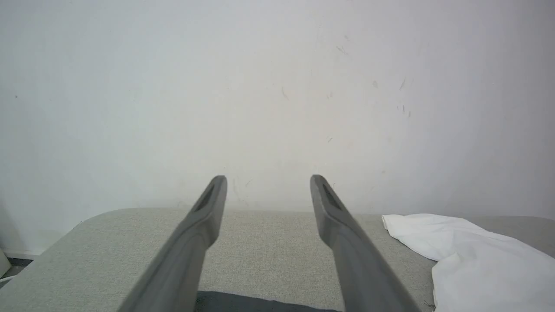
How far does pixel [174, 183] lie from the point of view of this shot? approximately 577 millimetres
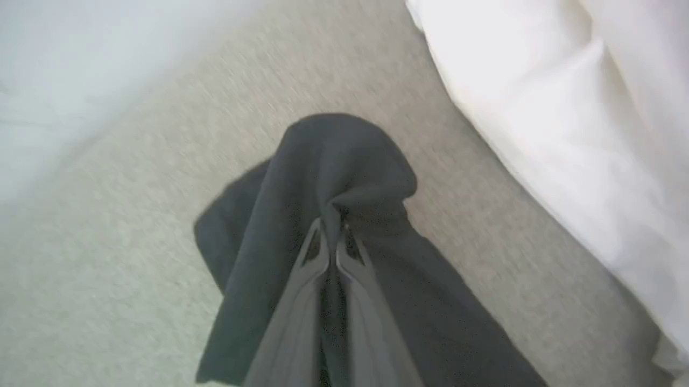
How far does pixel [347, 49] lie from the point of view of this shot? approximately 187 millimetres
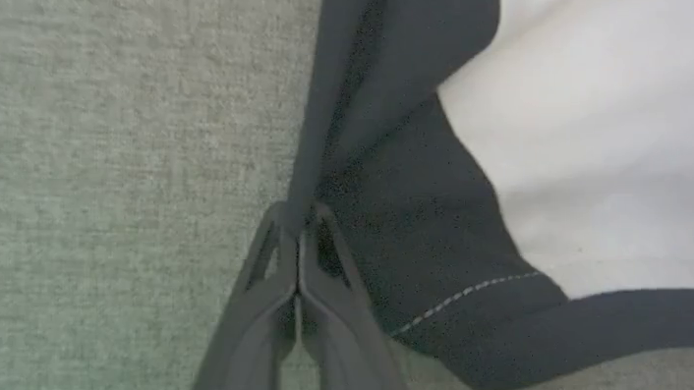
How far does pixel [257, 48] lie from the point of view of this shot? approximately 102 millimetres
